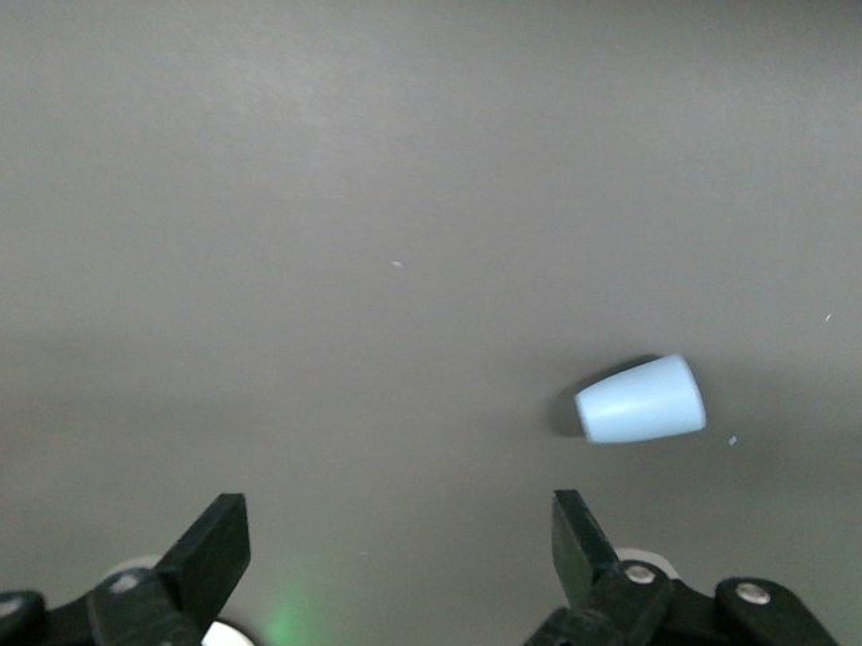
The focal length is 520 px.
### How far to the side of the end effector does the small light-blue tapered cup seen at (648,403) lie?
21.3 centimetres to the right

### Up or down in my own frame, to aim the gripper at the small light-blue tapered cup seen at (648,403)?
down

